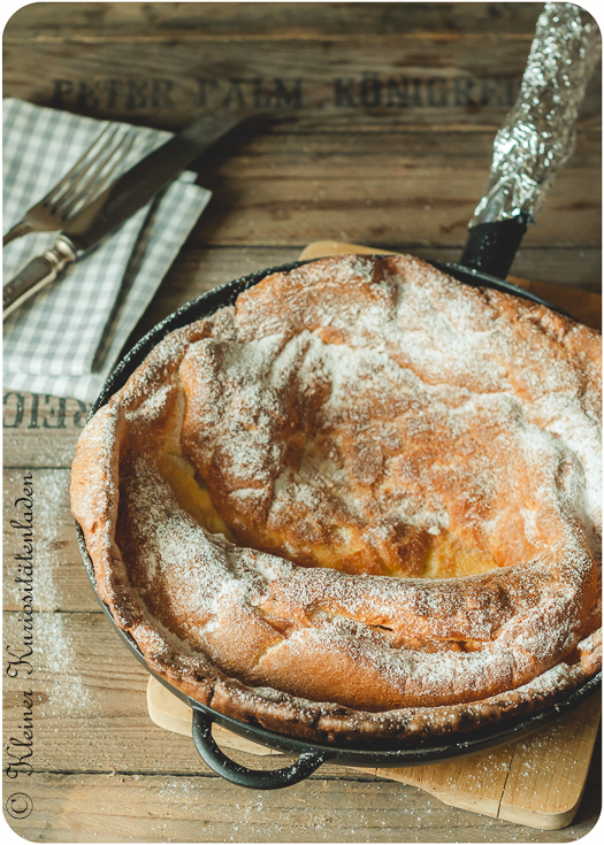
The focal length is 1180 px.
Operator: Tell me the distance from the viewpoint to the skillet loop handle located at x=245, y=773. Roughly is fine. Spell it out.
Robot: Five hundred forty-five millimetres.
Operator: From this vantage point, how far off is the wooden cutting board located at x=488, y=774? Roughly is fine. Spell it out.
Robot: Six hundred fifteen millimetres.
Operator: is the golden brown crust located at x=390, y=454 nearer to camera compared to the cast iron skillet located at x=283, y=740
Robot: No.
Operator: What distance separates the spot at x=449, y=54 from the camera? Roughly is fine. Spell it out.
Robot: Nine hundred twenty-seven millimetres.
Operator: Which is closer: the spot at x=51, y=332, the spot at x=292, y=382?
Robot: The spot at x=292, y=382.
